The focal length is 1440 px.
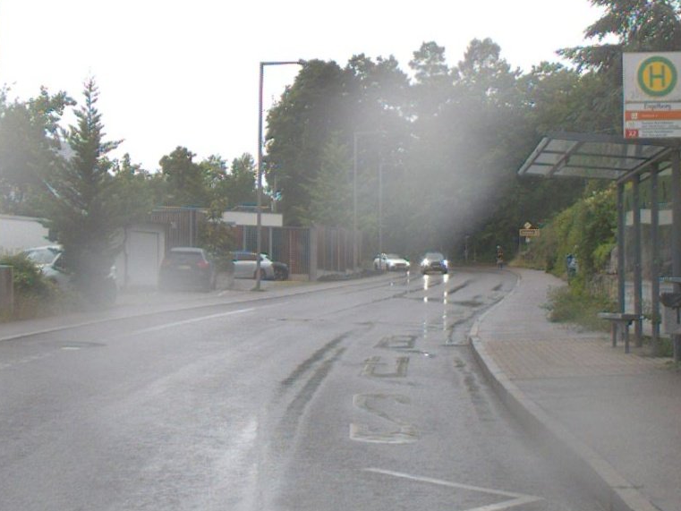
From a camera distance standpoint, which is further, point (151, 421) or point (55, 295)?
point (55, 295)

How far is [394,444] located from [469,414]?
220 centimetres

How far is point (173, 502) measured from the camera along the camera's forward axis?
28.7ft

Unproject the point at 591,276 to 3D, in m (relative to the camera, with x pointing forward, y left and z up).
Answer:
(34.21, -5.88, -0.49)

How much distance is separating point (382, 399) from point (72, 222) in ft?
65.7

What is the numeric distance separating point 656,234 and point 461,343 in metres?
6.97

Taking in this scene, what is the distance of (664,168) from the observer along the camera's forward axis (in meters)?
19.6

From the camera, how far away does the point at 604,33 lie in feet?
185

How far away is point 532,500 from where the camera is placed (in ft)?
29.7

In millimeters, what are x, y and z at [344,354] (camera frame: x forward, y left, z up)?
(20929, -50, -1371)

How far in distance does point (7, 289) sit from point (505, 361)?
45.3 ft

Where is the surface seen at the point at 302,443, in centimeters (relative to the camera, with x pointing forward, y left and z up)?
(1151, 31, -143)

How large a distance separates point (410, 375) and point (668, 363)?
10.7 ft

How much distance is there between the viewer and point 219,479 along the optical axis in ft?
31.6

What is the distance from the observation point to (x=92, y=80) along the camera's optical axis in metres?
34.7

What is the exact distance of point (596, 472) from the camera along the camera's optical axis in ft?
31.0

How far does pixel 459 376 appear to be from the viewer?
1789cm

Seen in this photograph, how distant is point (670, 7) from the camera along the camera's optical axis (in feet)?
189

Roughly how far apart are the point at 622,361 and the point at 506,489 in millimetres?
7830
